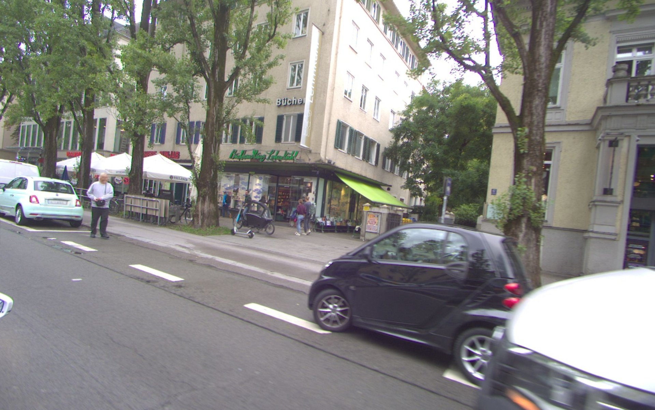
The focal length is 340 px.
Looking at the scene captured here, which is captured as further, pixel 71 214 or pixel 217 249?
pixel 71 214

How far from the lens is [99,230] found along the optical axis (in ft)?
31.9

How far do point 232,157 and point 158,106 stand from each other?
961 cm

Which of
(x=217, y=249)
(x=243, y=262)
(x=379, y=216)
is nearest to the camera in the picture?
(x=243, y=262)

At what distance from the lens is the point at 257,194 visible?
21162 mm

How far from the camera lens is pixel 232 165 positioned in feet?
74.4

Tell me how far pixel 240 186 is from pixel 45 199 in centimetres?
1279

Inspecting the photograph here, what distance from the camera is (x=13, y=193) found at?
35.1 ft

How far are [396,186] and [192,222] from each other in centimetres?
1898

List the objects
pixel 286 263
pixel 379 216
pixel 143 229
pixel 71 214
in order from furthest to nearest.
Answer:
pixel 379 216 > pixel 143 229 > pixel 71 214 > pixel 286 263

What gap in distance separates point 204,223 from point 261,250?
4.40 metres

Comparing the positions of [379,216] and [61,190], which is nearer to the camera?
[61,190]

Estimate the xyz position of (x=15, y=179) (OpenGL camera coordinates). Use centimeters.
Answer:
(-1043, 109, -1122)

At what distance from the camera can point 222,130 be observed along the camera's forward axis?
13.6 m

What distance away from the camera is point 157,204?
46.6 feet

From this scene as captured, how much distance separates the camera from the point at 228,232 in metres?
14.0

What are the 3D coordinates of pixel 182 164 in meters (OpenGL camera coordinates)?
(-10.41, 3.42, -23.95)

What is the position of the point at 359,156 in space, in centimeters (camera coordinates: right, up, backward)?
(206, 378, -2299)

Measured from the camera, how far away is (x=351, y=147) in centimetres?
2153

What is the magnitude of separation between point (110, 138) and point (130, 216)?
2148cm

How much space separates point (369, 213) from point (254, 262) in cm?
961

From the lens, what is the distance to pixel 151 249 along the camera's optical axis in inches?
346

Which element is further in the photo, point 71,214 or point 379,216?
point 379,216
